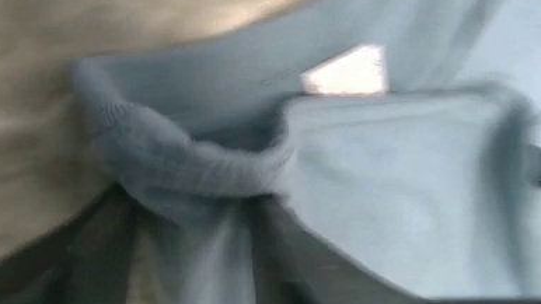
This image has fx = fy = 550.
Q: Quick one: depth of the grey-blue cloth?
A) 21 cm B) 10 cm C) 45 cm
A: A)
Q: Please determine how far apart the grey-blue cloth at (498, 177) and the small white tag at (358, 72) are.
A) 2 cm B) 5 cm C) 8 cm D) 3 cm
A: C)
